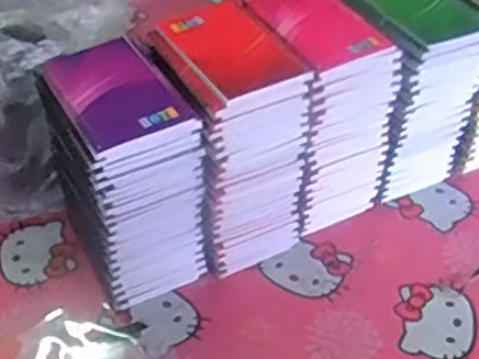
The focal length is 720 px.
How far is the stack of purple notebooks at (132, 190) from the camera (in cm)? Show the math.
Opposite edges: (104, 42), (170, 290)
True size: about 22.8 cm
Apparent size = sqrt((170 - 104)^2 + (290 - 42)^2) = 257 px
Depth = focal length * true size / apparent size = 720 * 22.8 / 257 = 63.9 cm
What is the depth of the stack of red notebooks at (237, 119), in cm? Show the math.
Opposite edges: (211, 5), (282, 251)
True size: about 23.8 cm
Apparent size = sqrt((282 - 211)^2 + (251 - 5)^2) = 256 px
Depth = focal length * true size / apparent size = 720 * 23.8 / 256 = 66.9 cm
